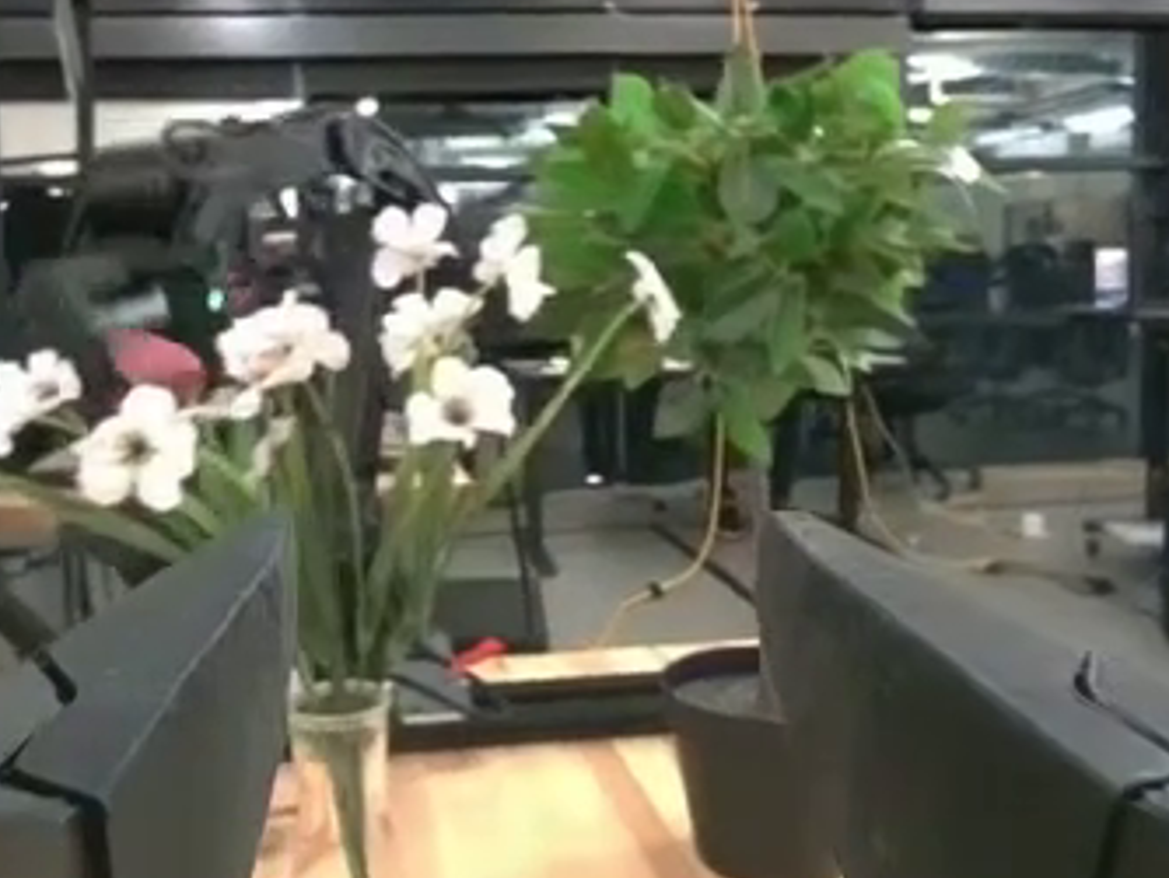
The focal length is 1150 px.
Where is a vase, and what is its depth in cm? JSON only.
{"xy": [337, 715], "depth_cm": 46.8}
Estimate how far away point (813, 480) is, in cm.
503.2
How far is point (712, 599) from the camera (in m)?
3.799
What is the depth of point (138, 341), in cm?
56.2
